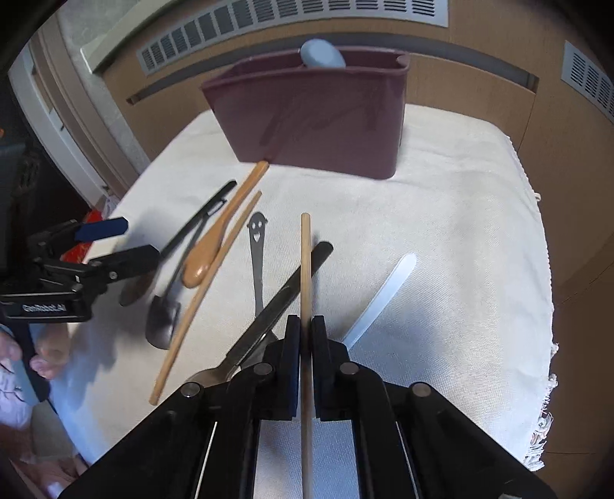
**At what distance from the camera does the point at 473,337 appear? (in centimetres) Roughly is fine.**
The point at 473,337 sits about 11 centimetres away.

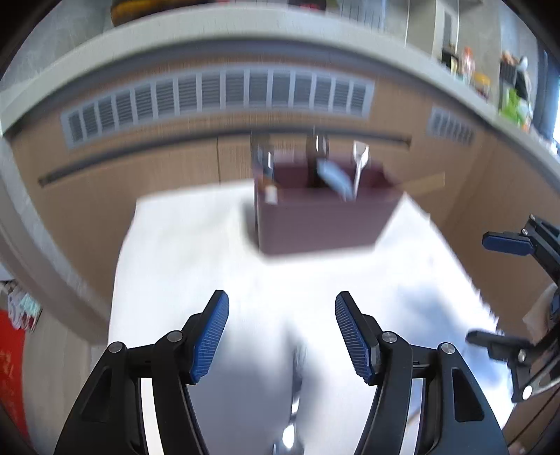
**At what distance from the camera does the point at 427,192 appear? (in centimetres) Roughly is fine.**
The point at 427,192 sits about 56 centimetres away.

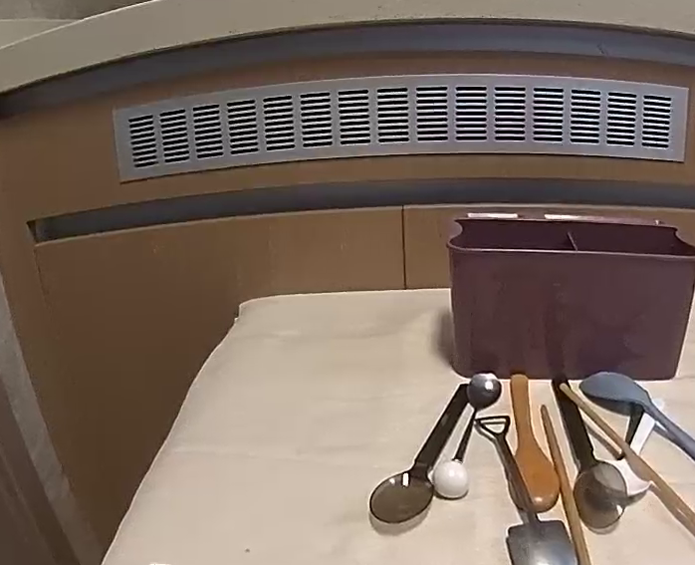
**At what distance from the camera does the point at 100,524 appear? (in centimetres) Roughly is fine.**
The point at 100,524 sits about 82 centimetres away.

